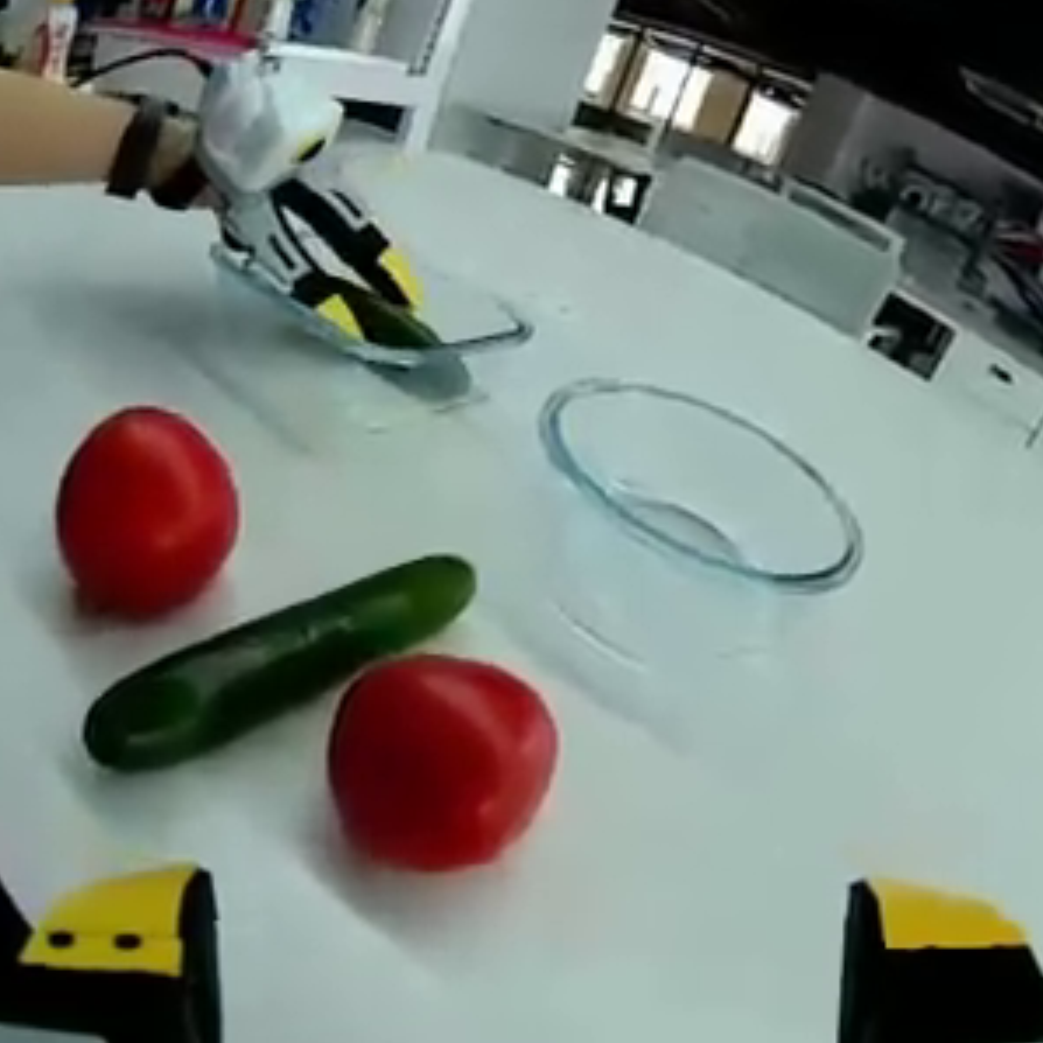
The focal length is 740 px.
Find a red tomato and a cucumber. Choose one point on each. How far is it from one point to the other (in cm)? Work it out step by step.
Red tomato: at (442, 740), depth ≈ 18.9 cm
Cucumber: at (169, 712), depth ≈ 19.2 cm
Gap in the image plane ≈ 8.3 cm
Depth gap = 19.2 - 18.9 = 0.3 cm
Total distance = sqrt(gap in the image plane^2 + depth gap^2) = sqrt(8.3^2 + 0.3^2) = 8.3 cm
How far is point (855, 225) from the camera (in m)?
1.918
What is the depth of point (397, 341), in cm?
44.7
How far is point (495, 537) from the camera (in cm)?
35.7
